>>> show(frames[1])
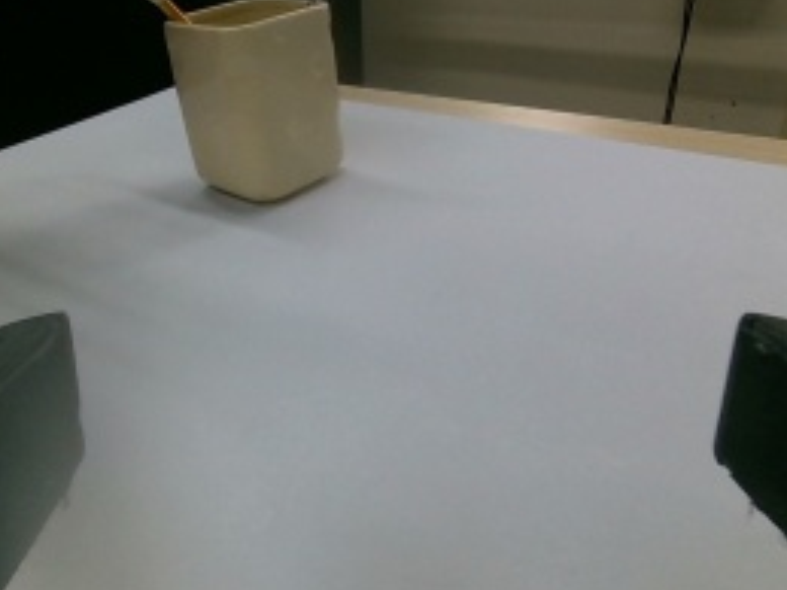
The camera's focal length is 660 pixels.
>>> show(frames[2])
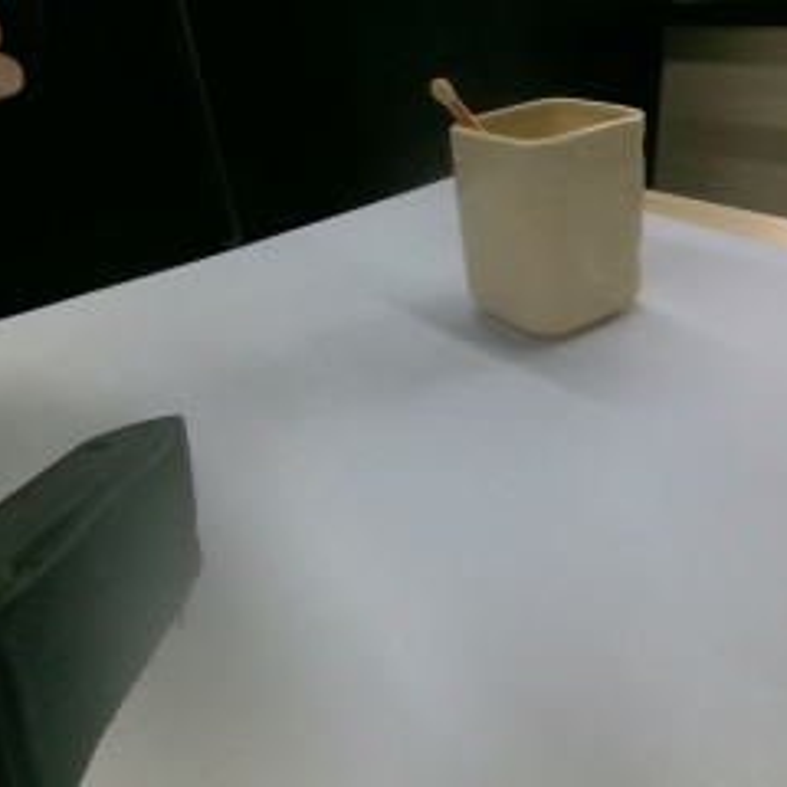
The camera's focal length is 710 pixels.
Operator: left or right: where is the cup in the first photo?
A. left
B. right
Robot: A
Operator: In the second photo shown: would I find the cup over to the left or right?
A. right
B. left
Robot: A
